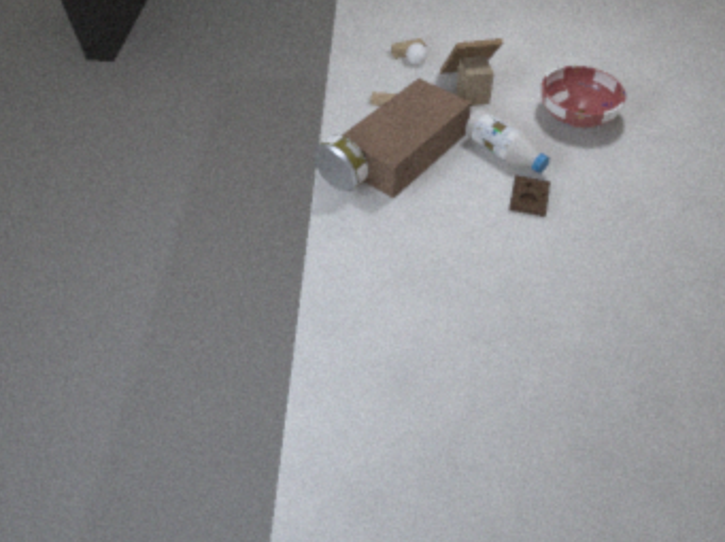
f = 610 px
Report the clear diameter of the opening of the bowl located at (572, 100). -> about 135 mm
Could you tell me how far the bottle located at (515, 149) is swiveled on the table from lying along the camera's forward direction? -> about 39 deg
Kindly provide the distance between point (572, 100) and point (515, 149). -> about 223 mm
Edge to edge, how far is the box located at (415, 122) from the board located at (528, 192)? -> about 122 mm
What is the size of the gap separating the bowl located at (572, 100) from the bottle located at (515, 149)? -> about 79 mm
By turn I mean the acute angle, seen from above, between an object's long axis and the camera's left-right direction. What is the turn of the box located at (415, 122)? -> about 50 deg
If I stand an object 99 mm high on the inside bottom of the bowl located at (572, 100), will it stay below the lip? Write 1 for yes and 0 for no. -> 0
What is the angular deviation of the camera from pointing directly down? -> about 38 deg
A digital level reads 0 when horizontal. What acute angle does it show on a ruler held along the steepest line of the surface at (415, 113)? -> about 0 deg
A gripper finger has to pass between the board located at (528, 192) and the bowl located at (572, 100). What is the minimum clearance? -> about 129 mm
